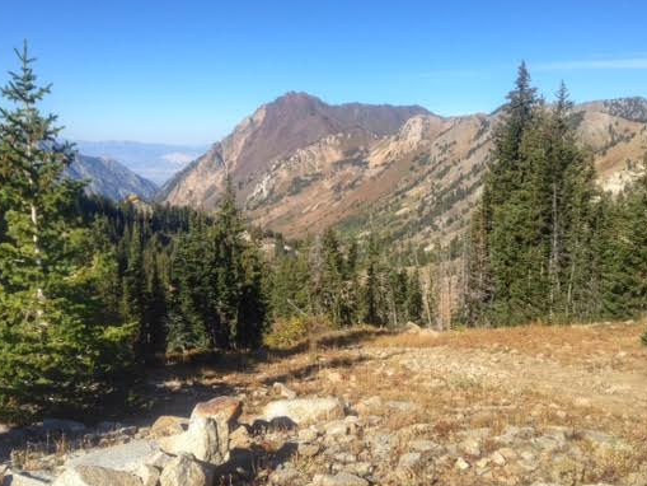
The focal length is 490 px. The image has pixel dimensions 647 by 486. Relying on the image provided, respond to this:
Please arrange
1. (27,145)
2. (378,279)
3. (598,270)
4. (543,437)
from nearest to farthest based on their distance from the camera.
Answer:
(543,437) < (27,145) < (598,270) < (378,279)

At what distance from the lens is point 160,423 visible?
45.3 feet

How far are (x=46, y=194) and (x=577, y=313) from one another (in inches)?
1644

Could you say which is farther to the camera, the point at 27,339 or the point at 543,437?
the point at 27,339

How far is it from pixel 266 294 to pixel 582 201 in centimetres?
3754

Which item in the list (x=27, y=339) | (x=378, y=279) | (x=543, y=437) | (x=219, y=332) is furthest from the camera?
(x=378, y=279)

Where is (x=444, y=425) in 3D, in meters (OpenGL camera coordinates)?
(2.90, -4.37, -11.59)

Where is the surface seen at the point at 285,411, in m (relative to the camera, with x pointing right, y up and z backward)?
(-1.06, -4.74, -13.85)

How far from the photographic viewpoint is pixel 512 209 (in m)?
44.4

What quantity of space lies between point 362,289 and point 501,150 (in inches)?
1334

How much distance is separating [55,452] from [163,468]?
6178mm

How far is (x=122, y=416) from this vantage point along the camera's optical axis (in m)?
17.1

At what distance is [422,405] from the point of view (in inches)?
567

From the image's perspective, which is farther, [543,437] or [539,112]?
[539,112]

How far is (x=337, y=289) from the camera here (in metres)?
66.4

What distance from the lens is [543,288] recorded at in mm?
43164

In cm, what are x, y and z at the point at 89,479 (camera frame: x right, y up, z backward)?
(-325, -329, -699)

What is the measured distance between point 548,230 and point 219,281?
32.4 metres

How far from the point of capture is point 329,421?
42.4 feet

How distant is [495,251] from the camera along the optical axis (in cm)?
4769

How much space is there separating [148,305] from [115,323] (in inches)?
1823

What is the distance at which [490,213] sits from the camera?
2080 inches

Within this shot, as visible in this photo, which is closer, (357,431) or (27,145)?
(357,431)
